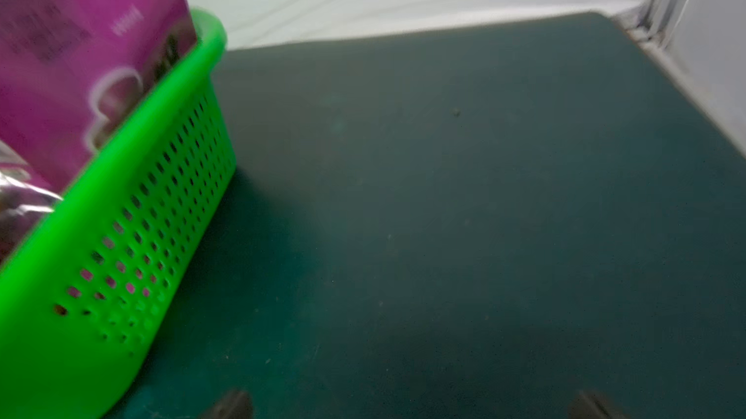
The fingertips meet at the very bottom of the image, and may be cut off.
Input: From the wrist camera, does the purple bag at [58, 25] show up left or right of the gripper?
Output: Left.
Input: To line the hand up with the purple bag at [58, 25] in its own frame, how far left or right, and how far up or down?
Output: 13.8 centimeters left, 9.5 centimeters up.
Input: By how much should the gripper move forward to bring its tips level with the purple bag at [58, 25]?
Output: 8.6 centimeters.
